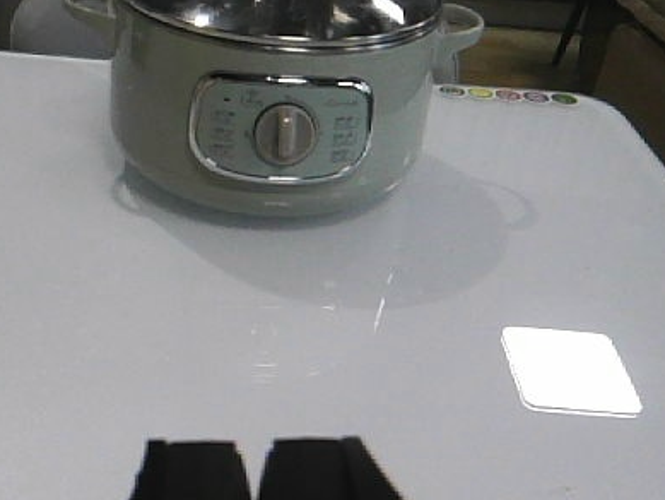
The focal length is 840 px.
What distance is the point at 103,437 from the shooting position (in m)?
0.42

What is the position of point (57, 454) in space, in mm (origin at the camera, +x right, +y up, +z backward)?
(-137, -102, -407)

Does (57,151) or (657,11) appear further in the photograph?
(657,11)

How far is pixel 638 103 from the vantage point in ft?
5.17

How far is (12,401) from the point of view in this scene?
1.418 feet

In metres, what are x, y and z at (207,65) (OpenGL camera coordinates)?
(-0.079, 0.116, -0.532)

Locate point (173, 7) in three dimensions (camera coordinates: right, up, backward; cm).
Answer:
(-10.6, 16.1, -55.8)

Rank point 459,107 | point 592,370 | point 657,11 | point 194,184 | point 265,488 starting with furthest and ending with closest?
point 657,11 > point 459,107 > point 194,184 > point 592,370 > point 265,488

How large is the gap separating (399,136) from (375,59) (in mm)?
68

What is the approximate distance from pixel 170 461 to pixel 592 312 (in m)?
0.50

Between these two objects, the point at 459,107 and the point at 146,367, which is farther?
the point at 459,107

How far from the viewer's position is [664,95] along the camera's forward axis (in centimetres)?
149.6

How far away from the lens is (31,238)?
0.56 meters

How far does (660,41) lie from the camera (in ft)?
5.02

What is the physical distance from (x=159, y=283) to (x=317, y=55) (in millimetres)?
174

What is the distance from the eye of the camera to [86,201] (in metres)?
0.61

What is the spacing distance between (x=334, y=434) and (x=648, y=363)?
0.701 ft

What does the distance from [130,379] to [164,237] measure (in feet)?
0.49

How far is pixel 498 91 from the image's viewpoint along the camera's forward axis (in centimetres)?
87.6

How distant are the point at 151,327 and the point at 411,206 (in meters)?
0.25

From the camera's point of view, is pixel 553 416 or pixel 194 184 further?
pixel 194 184

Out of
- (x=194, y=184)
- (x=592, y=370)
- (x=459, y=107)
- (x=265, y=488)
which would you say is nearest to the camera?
(x=265, y=488)

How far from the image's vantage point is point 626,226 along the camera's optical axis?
0.68 metres
